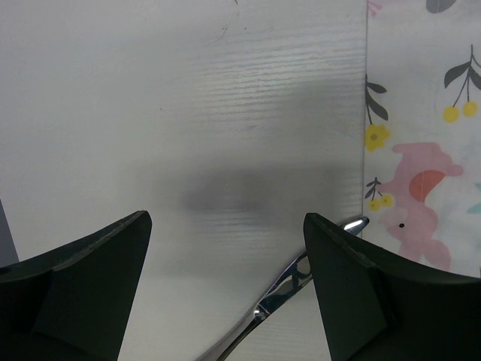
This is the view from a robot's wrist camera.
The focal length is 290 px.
### gripper pushed 8 cm where it points... still short of the floral cloth placemat at x=423, y=133?
a: No b: Yes
a

### How far apart sideways are the gripper tips and the floral cloth placemat at x=423, y=133, and in what direction?
a: 10.4 cm right b: 10.4 cm left
a

### How far to the left or right of where the gripper is pointing is the shiny utensil at x=296, y=276?
a: 4.3 cm left b: 4.3 cm right
b

